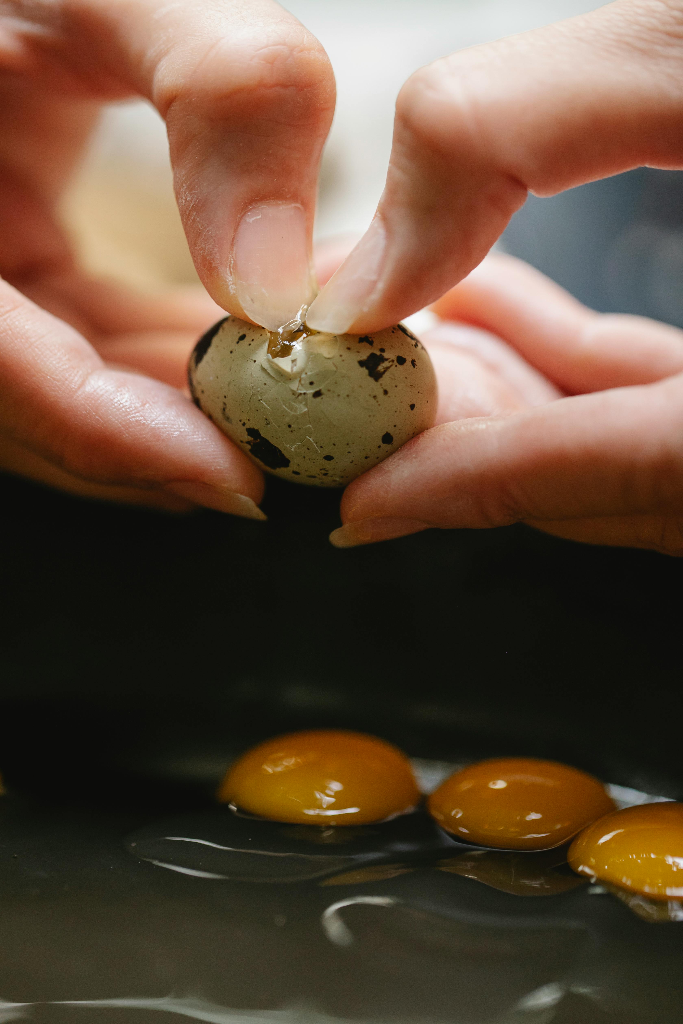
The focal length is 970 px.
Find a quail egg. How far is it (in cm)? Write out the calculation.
Location: (313, 396)
Opposite edges: (190, 382), (434, 409)
Size in the image = √((434 - 190)² + (409 - 382)²) = 245 px
True size ≈ 3.2 cm
Distance from the camera = focal length · true size / size in the image = 970 · 3.2 / 245 = 12.7 cm
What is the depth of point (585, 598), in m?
0.150
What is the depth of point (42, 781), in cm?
14.0
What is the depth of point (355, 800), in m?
0.134
